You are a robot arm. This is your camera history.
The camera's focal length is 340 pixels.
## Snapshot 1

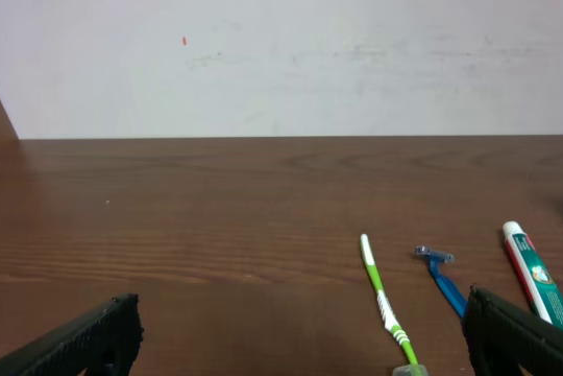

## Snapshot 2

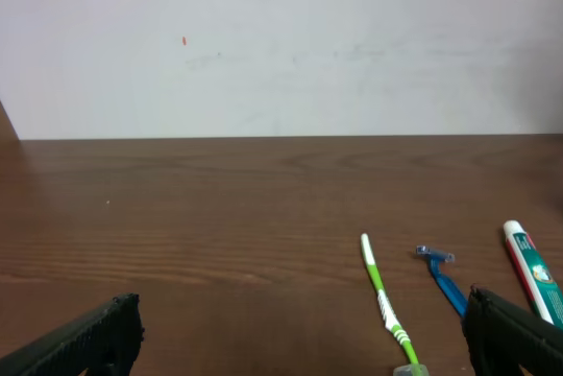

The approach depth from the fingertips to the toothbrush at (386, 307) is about 14 cm.
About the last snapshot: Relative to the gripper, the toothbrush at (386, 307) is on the right.
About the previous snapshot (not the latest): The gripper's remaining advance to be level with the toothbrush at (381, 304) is 14 cm.
